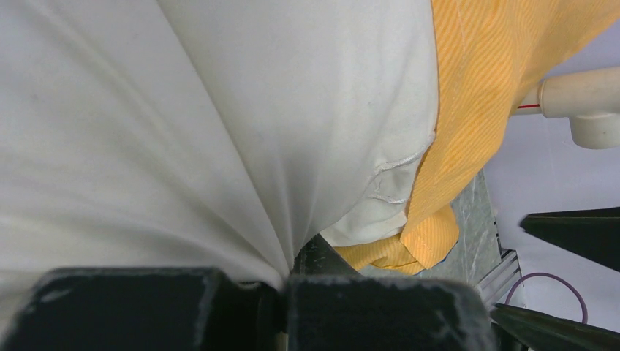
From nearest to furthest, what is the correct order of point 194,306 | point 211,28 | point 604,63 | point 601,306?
1. point 194,306
2. point 211,28
3. point 604,63
4. point 601,306

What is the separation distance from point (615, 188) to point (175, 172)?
75.3 cm

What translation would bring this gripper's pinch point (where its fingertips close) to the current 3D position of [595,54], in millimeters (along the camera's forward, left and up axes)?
(381, -492, 226)

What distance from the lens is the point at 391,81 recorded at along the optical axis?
98mm

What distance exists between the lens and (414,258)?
199mm

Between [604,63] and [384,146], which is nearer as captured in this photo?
[384,146]

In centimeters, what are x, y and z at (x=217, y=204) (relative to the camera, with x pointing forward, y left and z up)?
(7.9, 2.3, -0.7)

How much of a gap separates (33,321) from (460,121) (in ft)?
0.42

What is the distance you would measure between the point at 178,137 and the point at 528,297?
0.92 metres

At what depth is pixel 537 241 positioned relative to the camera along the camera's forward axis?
0.69 metres

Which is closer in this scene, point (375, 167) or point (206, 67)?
point (206, 67)

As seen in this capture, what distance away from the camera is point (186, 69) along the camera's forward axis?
0.08 m

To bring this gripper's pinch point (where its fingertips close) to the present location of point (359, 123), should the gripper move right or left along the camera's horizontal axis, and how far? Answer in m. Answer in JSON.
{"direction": "right", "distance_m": 0.021}

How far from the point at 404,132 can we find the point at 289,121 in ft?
0.14

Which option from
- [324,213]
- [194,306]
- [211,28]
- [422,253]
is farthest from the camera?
[422,253]

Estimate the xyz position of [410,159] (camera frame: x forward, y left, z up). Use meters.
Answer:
(0.113, -0.036, 0.007)

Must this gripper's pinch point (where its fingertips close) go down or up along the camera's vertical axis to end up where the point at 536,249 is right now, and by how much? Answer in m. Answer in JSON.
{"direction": "down", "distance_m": 0.146}

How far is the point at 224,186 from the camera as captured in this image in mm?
80

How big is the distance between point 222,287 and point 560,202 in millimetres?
791

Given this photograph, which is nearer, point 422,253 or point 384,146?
point 384,146

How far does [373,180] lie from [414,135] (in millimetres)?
22

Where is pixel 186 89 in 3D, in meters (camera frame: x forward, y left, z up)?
(0.077, 0.030, 0.021)

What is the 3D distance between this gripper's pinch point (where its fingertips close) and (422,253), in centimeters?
9.6

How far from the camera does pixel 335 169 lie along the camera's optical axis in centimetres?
9.7

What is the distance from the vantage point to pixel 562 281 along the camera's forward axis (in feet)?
2.22

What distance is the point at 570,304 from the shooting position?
2.212ft

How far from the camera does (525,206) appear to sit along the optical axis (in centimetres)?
68.8
